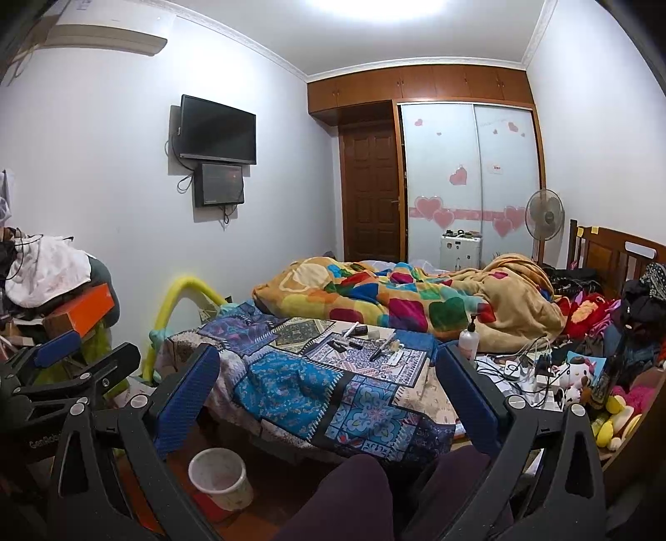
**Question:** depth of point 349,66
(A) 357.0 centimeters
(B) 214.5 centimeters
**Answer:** B

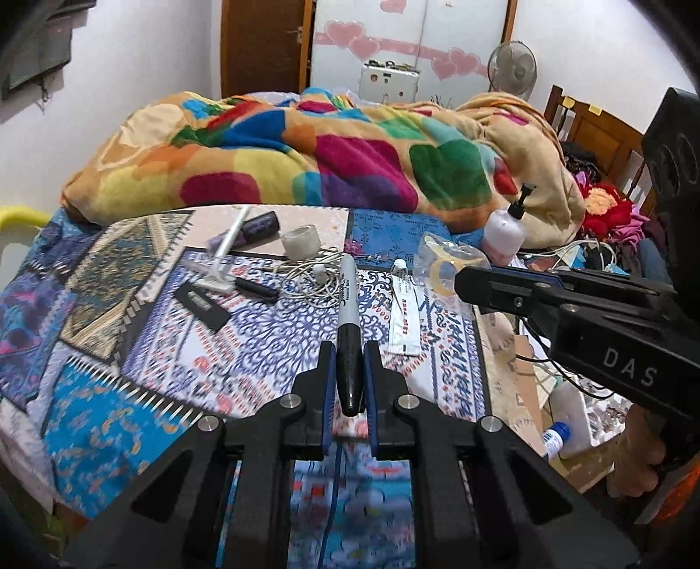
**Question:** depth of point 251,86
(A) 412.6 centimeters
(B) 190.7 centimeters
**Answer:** B

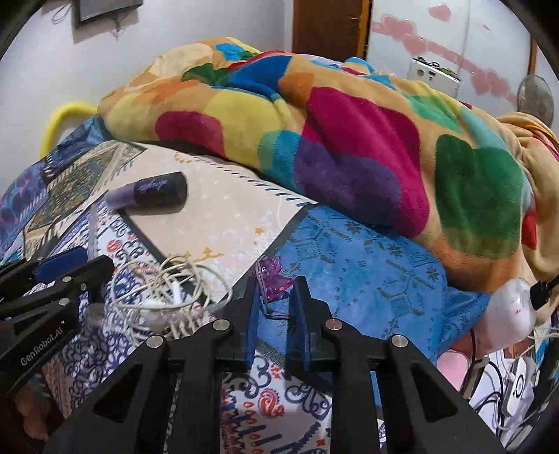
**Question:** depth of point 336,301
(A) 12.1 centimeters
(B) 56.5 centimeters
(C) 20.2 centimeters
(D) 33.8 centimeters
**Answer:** A

